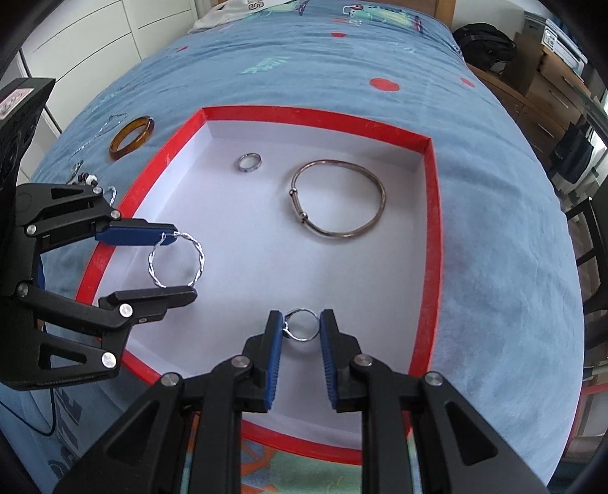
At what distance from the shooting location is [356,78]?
0.26m

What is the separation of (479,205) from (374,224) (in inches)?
3.88

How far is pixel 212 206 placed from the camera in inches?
6.53

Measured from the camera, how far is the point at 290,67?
28.4 centimetres

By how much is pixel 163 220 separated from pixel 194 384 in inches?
5.58

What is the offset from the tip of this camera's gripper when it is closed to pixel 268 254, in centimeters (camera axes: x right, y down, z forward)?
(-2.2, -3.7, 1.8)

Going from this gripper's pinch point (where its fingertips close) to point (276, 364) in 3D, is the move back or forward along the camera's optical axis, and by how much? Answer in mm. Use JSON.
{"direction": "back", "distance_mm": 40}

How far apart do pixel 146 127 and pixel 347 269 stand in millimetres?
293

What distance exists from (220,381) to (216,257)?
0.10 meters

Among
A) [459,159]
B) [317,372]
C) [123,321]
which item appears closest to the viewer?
[123,321]

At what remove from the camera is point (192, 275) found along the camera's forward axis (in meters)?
0.14

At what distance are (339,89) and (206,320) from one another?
29.4 centimetres

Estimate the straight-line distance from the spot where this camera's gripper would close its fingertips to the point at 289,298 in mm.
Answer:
15

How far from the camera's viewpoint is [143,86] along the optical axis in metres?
0.33

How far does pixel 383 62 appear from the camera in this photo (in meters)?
0.30

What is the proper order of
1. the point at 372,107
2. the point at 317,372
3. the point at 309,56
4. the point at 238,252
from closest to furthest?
the point at 317,372
the point at 238,252
the point at 372,107
the point at 309,56

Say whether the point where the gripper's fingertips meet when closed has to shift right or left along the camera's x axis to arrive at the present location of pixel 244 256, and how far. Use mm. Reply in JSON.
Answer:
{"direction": "left", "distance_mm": 37}

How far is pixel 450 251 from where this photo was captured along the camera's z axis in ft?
0.44

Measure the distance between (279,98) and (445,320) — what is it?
10.63 inches

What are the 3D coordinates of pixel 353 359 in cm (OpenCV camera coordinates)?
(2.0, 3.8, 7.9)

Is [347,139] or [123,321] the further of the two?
[347,139]

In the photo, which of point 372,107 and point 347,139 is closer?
point 347,139

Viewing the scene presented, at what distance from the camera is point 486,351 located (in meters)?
0.10

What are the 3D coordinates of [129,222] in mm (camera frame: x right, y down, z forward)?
(-110, -22, 119)

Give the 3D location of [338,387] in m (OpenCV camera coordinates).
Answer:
(0.013, 0.045, 0.070)

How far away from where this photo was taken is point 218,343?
0.12m
